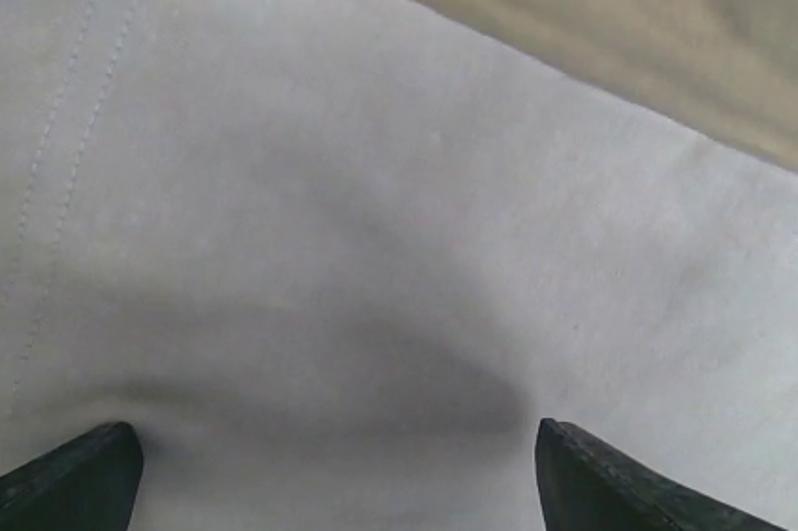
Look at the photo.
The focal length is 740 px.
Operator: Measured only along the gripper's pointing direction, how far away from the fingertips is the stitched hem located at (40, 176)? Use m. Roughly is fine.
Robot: 0.03 metres
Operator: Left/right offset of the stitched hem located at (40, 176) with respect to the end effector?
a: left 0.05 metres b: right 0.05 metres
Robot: a: left 0.05 metres
